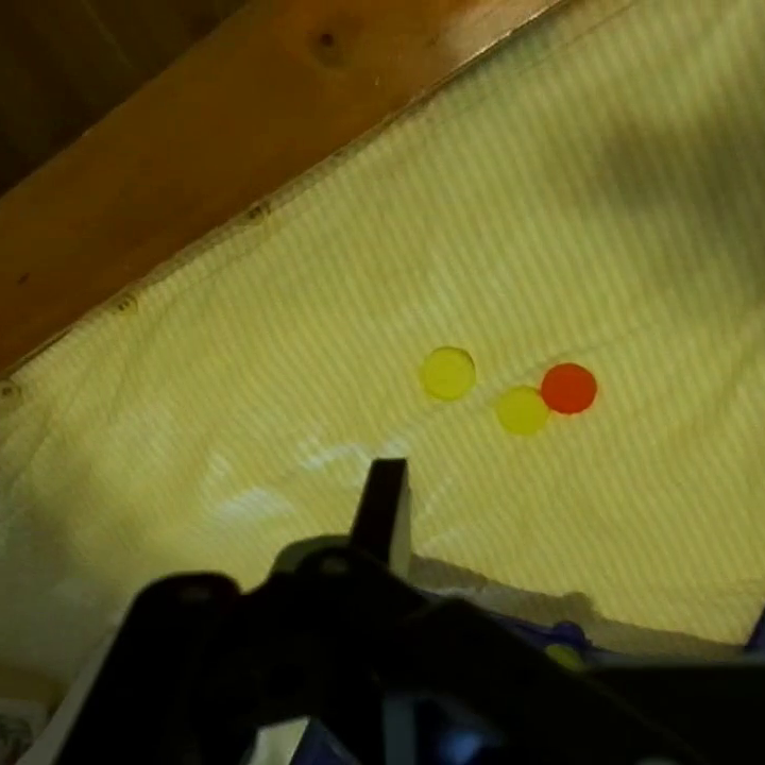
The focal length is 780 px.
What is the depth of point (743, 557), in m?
0.486
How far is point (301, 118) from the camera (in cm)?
32.5
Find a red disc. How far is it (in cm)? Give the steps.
Pixel: (568, 387)
Endpoints: (540, 389), (596, 389)
Apparent size = 596 - 540 = 56 px
Real size ≈ 3.3 cm
Depth = focal length × real size / apparent size = 780 × 3.3 / 56 = 46.0 cm
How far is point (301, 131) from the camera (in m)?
0.327
